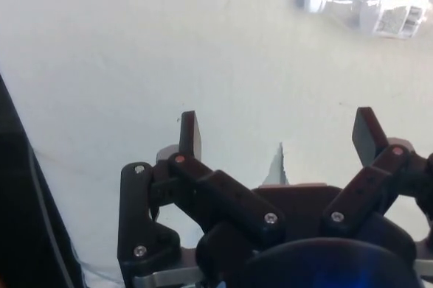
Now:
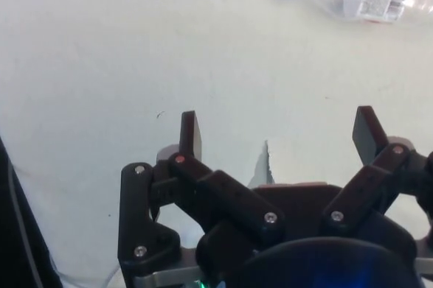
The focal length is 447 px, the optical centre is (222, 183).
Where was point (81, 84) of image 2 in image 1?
[106, 90]
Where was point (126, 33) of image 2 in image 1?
[150, 44]
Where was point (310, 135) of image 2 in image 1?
[324, 138]
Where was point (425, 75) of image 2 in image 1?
out of view
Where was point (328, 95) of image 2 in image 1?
[342, 101]
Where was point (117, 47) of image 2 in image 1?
[141, 56]
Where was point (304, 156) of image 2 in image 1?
[317, 157]
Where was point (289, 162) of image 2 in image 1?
[302, 163]
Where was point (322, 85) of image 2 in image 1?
[337, 93]
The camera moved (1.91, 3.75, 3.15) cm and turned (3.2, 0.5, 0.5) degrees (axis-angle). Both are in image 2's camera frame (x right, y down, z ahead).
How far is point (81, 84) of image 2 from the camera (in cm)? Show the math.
Same point in image 1: (106, 90)
Lens distortion: small
Without the rotation = (106, 90) rotated by (-3.2, -0.5, -0.5) degrees = (102, 117)
Parallax in y = 117 − 84 = 33 px
Pixels from centre = 117 − 183 = -66 px
Depth = (focal length × move down − pixels from centre × move ahead) / parallax = (447 × 3.75 − (-66) × 3.15) / 33 = (1676.25 − (-207.9)) / 33 = 1884.15 / 33 = 57.1 cm
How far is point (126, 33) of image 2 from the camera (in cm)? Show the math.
Same point in image 1: (150, 44)
Lens distortion: small
Without the rotation = (150, 44) rotated by (-3.2, -0.5, -0.5) degrees = (146, 71)
Parallax in y = 71 − 33 = 38 px
Pixels from centre = 71 − 183 = -112 px
Depth = (focal length × move down − pixels from centre × move ahead) / parallax = (447 × 3.75 − (-112) × 3.15) / 38 = (1676.25 − (-352.8)) / 38 = 2029.05 / 38 = 53.4 cm
